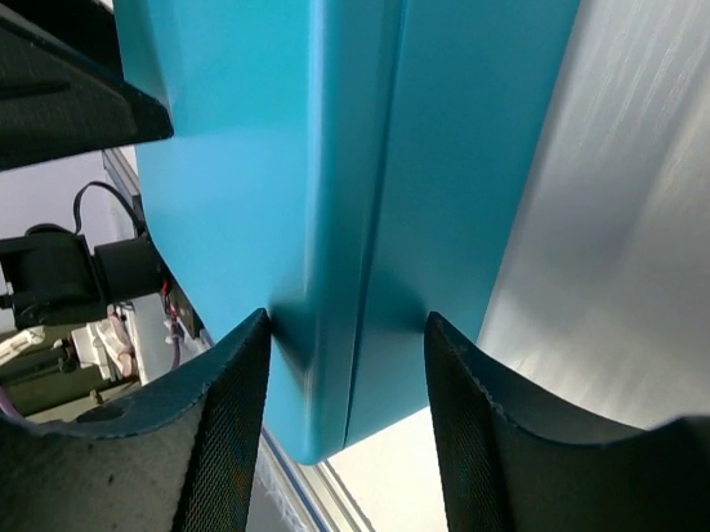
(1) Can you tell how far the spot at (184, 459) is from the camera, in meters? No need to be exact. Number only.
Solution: 0.07
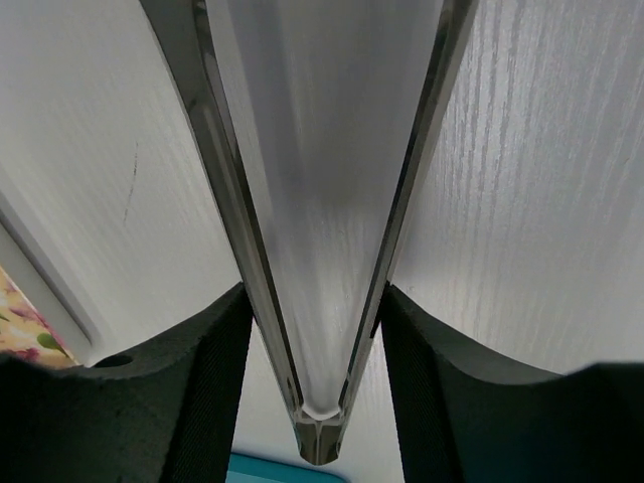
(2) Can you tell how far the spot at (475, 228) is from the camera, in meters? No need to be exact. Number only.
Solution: 0.13
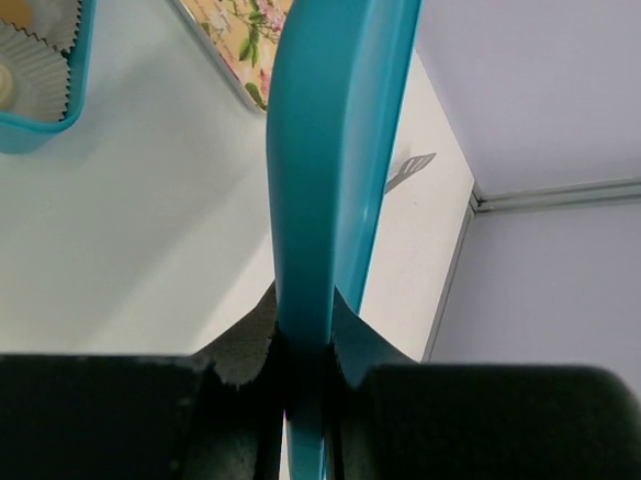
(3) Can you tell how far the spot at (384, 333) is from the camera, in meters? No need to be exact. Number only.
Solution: 0.53
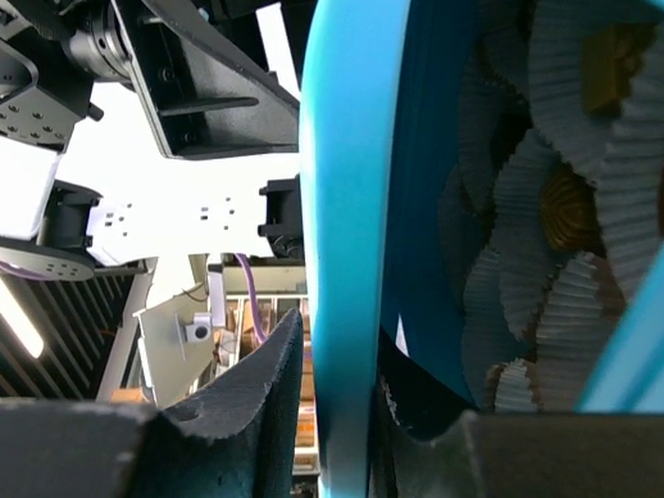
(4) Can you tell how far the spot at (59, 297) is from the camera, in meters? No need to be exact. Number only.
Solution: 3.96
